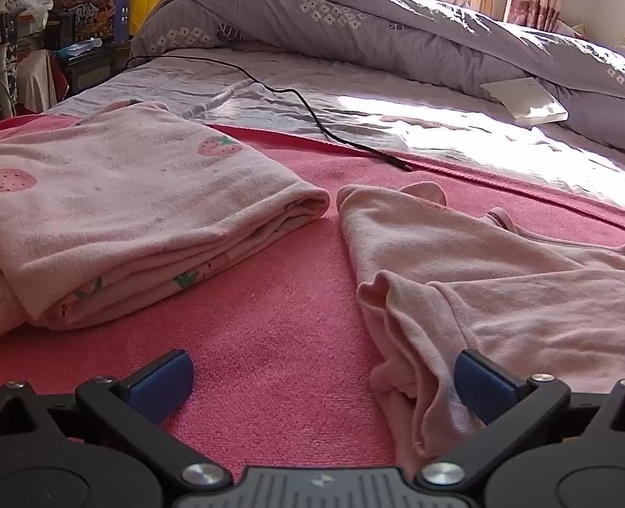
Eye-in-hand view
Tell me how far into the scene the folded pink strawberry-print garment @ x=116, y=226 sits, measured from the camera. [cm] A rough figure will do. About 16 centimeters.
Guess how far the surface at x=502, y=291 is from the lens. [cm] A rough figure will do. About 19 centimeters.
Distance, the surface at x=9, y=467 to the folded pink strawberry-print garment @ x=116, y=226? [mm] About 126 millimeters.
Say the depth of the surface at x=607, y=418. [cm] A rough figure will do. About 7 centimeters.
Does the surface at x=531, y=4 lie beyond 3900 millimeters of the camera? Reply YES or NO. NO.
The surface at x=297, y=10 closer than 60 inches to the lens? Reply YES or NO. YES.
